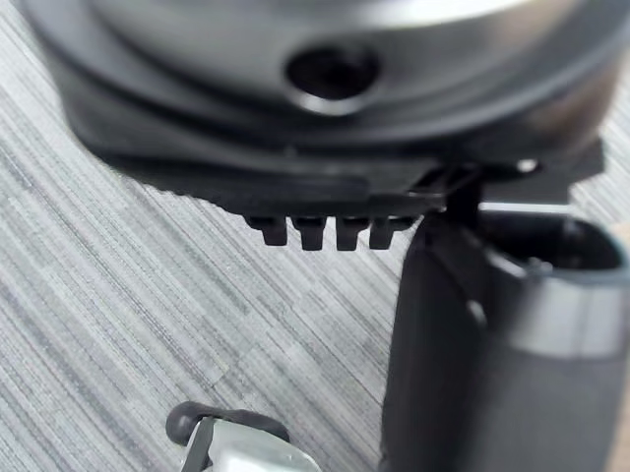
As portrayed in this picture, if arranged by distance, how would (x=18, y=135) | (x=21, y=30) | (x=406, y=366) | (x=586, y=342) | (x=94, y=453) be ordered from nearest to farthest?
(x=586, y=342), (x=406, y=366), (x=94, y=453), (x=18, y=135), (x=21, y=30)

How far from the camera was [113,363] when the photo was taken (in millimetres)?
479

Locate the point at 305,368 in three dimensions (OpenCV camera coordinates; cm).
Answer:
(-4.5, 22.7, 57.7)

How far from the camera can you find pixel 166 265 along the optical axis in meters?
0.550

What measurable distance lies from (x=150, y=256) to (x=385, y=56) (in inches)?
23.97

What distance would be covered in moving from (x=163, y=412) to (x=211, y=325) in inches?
5.93

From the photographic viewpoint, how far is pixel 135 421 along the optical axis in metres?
0.466

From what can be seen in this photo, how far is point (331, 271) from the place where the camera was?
25.95 inches

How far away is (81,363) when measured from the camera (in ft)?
1.525

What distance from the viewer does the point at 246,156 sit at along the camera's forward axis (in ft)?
0.168

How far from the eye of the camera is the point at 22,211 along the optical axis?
0.499 metres

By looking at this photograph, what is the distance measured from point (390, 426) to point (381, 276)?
0.644 metres

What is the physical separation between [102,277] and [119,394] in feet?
0.650

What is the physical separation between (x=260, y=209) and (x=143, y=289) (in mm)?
551

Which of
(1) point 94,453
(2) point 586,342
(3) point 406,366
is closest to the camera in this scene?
(2) point 586,342

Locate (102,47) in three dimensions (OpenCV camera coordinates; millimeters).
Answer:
(-33, -30, 42)

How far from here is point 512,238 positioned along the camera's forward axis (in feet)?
0.166

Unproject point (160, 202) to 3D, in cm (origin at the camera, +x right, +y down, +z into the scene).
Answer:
(-33.3, -10.1, 58.2)

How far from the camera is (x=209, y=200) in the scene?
2.57 inches

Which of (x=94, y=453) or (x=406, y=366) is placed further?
(x=94, y=453)

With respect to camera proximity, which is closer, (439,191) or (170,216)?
(439,191)

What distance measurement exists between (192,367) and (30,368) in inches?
9.21

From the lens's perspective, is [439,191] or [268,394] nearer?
[439,191]
